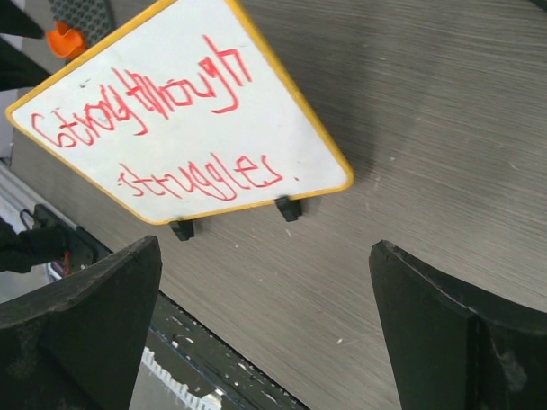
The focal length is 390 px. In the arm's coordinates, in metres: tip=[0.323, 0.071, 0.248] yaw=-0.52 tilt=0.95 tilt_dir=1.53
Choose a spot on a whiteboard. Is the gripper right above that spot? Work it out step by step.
Whiteboard: at (174, 115)
Going straight down, the gripper lands at: (411, 207)
Gap right in the picture ≈ -0.168 m
Gap up in the picture ≈ 0.079 m
Picture right, in the arm's axes = (cos(yaw), sin(yaw)) = (cos(-0.52), sin(-0.52)) = (0.868, -0.497)
Picture up, in the arm's axes = (-sin(yaw), cos(yaw)) = (0.497, 0.868)
Move = gap right · picture right + gap up · picture up = -0.168 · (0.868, -0.497) + 0.079 · (0.497, 0.868) = (-0.107, 0.152) m
Goal = tip + move = (0.323, 0.071) + (-0.107, 0.152) = (0.216, 0.223) m
Distance to move = √((-0.107)² + 0.152²) = 0.186 m
Lined up (within 0.02 m)? 0.186 ≥ 0.02, so no
